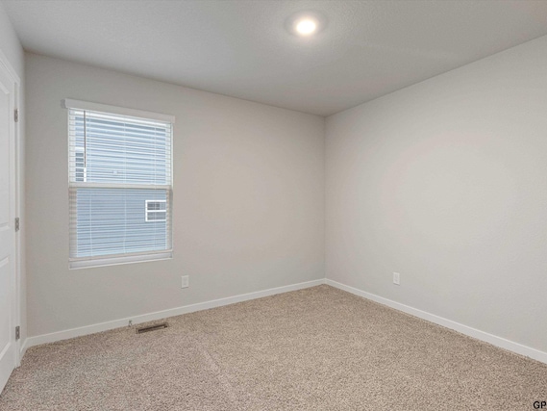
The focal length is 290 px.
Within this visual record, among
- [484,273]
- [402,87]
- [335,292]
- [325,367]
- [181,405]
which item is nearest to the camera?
[181,405]

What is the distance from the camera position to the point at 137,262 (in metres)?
2.98

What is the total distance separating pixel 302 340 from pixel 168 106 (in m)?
2.70

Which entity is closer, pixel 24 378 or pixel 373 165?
pixel 24 378

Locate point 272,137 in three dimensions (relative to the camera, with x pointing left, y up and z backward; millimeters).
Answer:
(15, 911, -3916)

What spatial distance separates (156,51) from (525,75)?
9.90 ft

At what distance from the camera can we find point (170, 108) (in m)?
3.13

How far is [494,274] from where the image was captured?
258cm

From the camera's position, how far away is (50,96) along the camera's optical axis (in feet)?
8.36

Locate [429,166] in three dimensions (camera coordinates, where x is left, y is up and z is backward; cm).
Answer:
(-162, 41, -307)

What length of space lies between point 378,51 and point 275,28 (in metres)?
0.94

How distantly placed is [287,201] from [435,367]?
2462mm

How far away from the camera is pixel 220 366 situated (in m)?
2.21

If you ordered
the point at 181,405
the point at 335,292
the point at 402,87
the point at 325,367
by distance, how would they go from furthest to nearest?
the point at 335,292 > the point at 402,87 > the point at 325,367 > the point at 181,405

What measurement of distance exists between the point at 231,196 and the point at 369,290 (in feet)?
6.88

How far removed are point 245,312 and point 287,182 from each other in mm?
1780

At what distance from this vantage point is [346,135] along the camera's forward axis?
13.3 feet

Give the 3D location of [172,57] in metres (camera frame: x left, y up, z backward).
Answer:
(0.89, 1.30, -2.56)

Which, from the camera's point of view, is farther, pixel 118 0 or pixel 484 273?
pixel 484 273

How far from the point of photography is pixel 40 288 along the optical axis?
2.53 meters

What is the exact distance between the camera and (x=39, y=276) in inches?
99.4

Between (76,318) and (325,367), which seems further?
(76,318)

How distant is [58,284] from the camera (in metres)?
2.60
